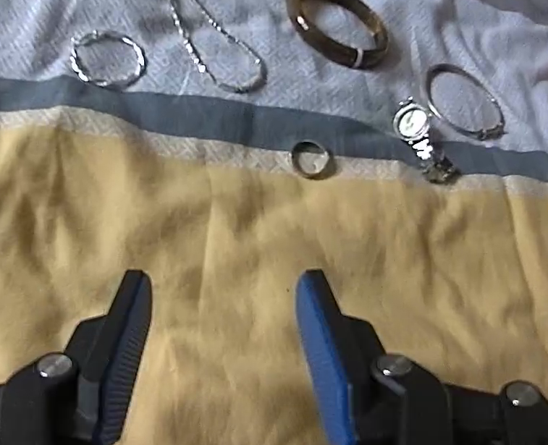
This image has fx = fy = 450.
**Question:** Is pixel (x=315, y=434) nearer the camera than the watch near (x=423, y=137), or is it the reverse?
**Answer:** Pixel (x=315, y=434).

**Question:** Camera-to-pixel (x=327, y=265) range? Round it.
**Answer:** 0.19 m.

**Question:** What's the range from the camera to pixel (x=105, y=166)? Round it.
**Answer:** 0.18 m.

**Question:** Which is the more faraway one, pixel (x=257, y=98) or pixel (x=66, y=409)?
**Answer:** Pixel (x=257, y=98).

**Question:** what's the real distance the watch near (x=423, y=137) to pixel (x=327, y=265)
Round it.
**Answer:** 0.11 m.

**Question:** So how far away from us is pixel (x=304, y=100) in this picture? Round it.
**Answer:** 0.23 m.

**Question:** Estimate, in the real 3D scene, the distance from pixel (x=274, y=132) to pixel (x=315, y=434). Round it.
**Answer:** 0.14 m.

